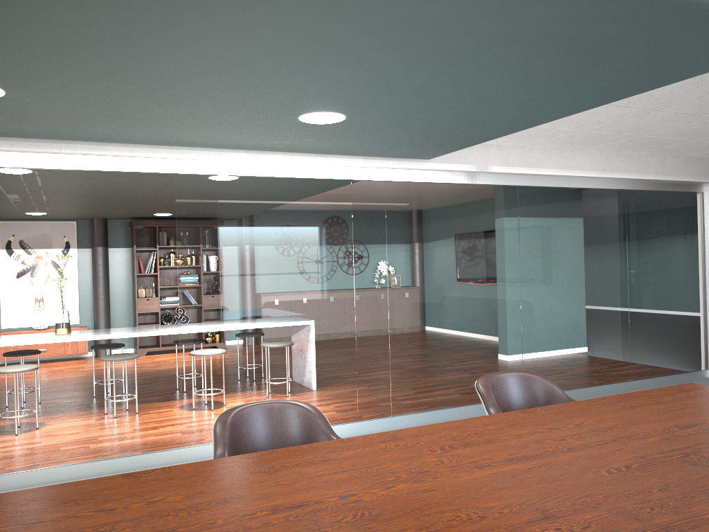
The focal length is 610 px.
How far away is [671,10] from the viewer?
1955 millimetres

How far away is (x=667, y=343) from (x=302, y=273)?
3806mm

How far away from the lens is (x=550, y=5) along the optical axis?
1885mm

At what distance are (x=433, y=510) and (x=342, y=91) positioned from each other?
195 cm

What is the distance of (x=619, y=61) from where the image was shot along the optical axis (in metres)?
2.45

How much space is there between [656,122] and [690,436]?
3.13 meters

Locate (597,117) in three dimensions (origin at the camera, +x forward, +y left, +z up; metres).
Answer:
(4.12, -1.63, 1.00)

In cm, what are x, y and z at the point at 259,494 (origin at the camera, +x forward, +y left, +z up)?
(148, 23, -55)

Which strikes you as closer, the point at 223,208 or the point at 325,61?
the point at 325,61

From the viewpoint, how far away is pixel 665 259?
5.94m

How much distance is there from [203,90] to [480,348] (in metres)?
3.22

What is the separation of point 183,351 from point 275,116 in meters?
1.73

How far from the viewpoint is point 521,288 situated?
5192 millimetres

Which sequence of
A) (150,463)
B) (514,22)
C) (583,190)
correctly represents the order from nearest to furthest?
(514,22)
(150,463)
(583,190)

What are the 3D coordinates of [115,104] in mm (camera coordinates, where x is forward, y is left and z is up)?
(2876, 1117, 754)

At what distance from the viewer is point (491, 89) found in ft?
9.16

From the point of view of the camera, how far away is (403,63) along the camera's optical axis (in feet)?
7.86

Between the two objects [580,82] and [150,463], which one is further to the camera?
[150,463]

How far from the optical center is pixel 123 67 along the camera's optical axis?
235 cm

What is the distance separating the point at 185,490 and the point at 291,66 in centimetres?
161

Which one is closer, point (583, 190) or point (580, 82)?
point (580, 82)

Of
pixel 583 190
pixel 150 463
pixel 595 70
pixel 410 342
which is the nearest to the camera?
pixel 595 70

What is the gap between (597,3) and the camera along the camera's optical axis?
189 cm
